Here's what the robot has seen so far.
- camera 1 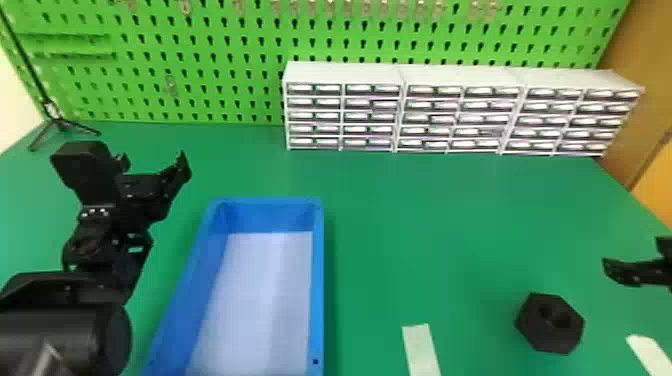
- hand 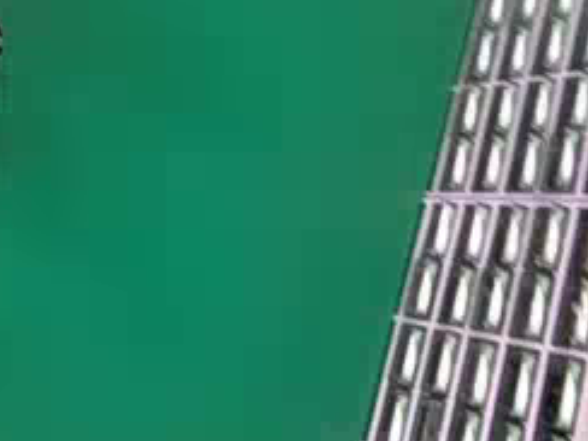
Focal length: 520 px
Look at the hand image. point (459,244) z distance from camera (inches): 25
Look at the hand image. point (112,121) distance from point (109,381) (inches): 7
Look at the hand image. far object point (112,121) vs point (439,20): point (439,20)
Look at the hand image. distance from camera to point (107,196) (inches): 14
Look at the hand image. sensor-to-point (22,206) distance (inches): 12
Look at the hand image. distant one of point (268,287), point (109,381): point (268,287)
